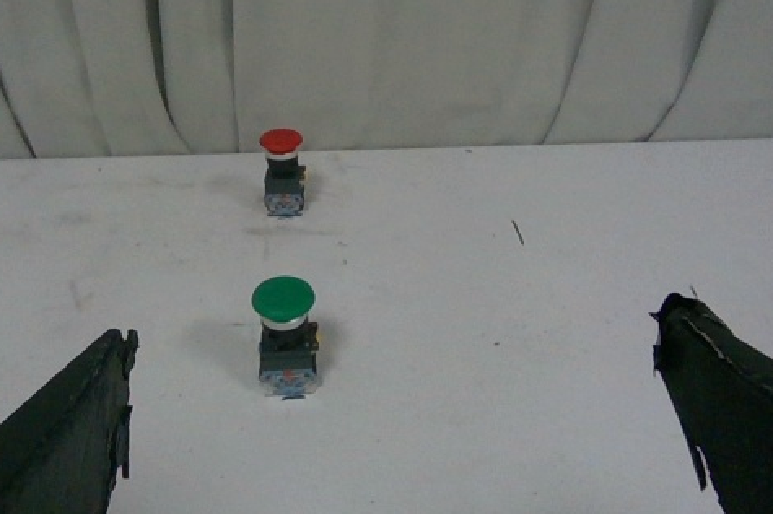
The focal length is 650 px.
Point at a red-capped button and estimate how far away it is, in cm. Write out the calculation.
Pixel: (280, 142)
Edges: (261, 141), (301, 141)
Size in the image = 301 - 261 = 40 px
True size ≈ 3.6 cm
Depth = focal length × true size / size in the image = 650 × 3.6 / 40 = 58.5 cm
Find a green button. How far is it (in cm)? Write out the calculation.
Pixel: (280, 300)
Edges: (255, 308), (312, 289)
Size in the image = √((312 - 255)² + (308 - 289)²) = 60 px
True size ≈ 3.6 cm
Depth = focal length × true size / size in the image = 650 × 3.6 / 60 = 39.0 cm
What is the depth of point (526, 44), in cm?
62.8
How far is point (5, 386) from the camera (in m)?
0.435
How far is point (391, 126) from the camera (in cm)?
68.4
